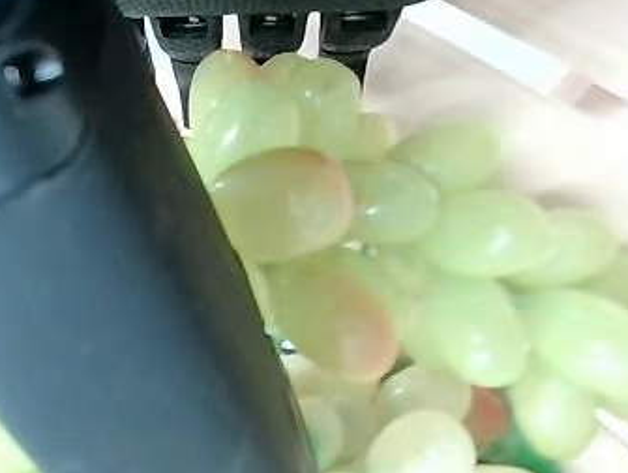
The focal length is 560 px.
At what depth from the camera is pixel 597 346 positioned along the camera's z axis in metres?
0.169

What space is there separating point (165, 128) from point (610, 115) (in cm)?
16.1

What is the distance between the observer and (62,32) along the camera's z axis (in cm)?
4.5

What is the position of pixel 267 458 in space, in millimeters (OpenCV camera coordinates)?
(-7, 30, 82)

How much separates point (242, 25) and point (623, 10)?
0.332 feet

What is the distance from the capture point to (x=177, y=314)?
0.063 m

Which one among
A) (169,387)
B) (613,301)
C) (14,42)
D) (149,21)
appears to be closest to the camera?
(14,42)

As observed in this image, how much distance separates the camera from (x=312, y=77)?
0.412 ft

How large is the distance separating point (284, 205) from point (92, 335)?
0.157 feet

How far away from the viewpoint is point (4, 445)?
9.3 centimetres

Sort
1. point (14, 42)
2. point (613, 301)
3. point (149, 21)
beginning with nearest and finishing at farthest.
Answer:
point (14, 42) < point (149, 21) < point (613, 301)

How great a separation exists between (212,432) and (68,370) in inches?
0.85

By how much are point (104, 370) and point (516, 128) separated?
0.541 ft

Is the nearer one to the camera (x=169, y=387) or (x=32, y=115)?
(x=32, y=115)

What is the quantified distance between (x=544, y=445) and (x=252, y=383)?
139 millimetres

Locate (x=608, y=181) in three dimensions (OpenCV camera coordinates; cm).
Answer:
(8.7, -1.8, 19.3)

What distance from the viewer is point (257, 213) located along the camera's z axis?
0.100 meters

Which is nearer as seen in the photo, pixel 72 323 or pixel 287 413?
pixel 72 323

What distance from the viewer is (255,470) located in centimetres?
8.0

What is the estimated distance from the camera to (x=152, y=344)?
63mm

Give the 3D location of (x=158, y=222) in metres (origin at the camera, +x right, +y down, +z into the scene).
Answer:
(-0.017, -0.001, 0.058)

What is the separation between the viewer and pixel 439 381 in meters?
0.161

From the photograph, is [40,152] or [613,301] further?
[613,301]
